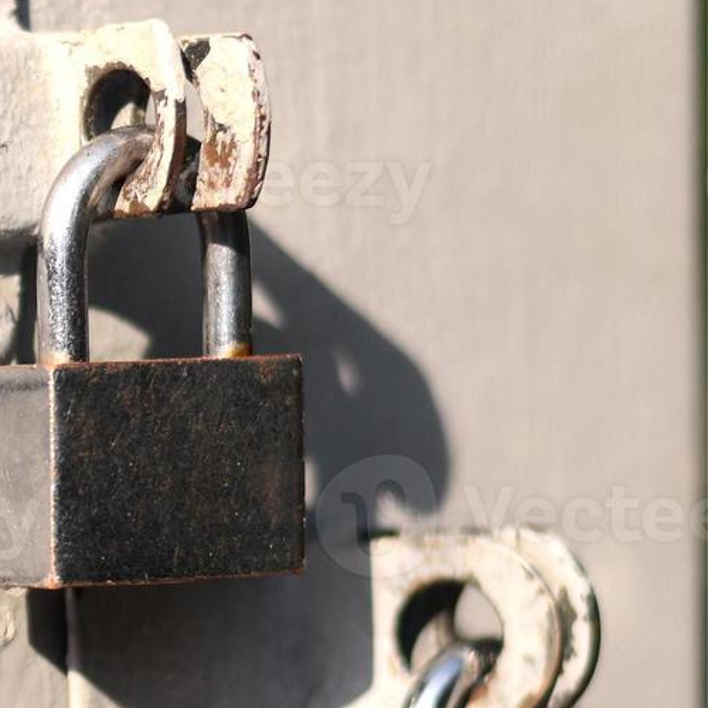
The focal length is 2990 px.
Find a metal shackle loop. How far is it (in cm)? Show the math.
Pixel: (75, 238)
Endpoints: (41, 215), (251, 309)
Span in pixels = √((251 − 41)² + (309 − 215)²) = 230 px
True span ≈ 3.9 cm
Depth = focal length × true span / span in pixels = 2990 × 3.9 / 230 = 50.7 cm
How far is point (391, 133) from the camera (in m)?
0.582
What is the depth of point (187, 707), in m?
0.560
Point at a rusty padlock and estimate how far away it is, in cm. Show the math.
Pixel: (142, 426)
Endpoints: (112, 133), (159, 579)
Span in pixels = √((159 − 112)² + (579 − 133)²) = 448 px
True span ≈ 7.7 cm
Depth = focal length × true span / span in pixels = 2990 × 7.7 / 448 = 51.4 cm
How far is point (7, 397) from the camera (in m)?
0.515
